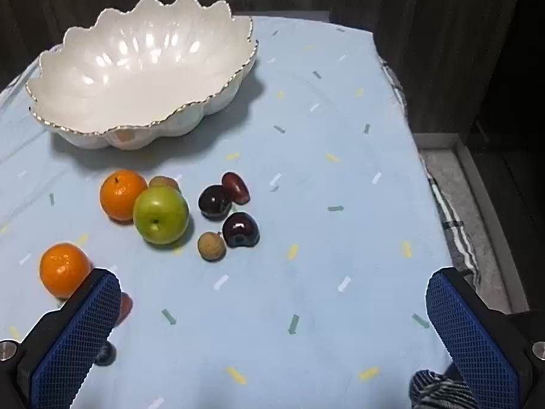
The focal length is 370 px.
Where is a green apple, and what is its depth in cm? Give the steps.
Location: (162, 216)
Edge pixels: (161, 186), (161, 244)
Size in pixels = 244 - 186 = 58 px
Actual size: about 4.7 cm
Depth = focal length * actual size / size in pixels = 370 * 4.7 / 58 = 30.0 cm
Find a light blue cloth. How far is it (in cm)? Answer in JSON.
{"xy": [316, 135], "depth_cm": 38.8}
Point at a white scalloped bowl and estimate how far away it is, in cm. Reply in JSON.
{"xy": [128, 80], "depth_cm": 46.3}
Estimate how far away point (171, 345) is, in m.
0.242
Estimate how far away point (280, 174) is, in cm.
35.4
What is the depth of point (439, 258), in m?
0.280
